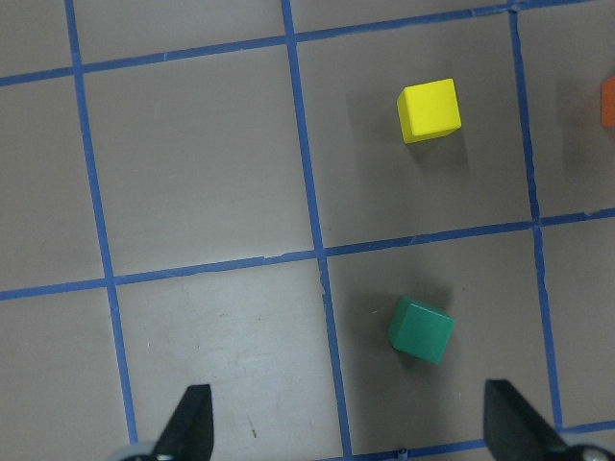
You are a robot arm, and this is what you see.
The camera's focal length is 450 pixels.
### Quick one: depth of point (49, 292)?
501 mm

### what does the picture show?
A top-down view of a grey surface marked with a blue grid, with a yellow cube, a green cube and part of an orange-red block at the right edge, and two dark gripper fingers at the bottom.

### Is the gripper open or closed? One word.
Open

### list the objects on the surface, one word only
Cubes

